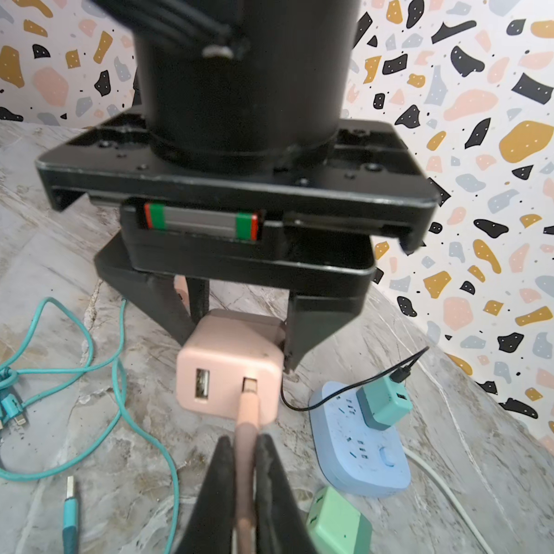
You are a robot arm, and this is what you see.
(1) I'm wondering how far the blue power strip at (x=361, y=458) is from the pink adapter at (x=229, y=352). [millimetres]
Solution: 256 millimetres
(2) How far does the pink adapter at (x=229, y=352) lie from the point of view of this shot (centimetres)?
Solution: 11.7 centimetres
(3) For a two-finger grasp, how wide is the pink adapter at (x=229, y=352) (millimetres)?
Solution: 40 millimetres
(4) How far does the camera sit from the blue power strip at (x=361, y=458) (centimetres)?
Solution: 29.9 centimetres
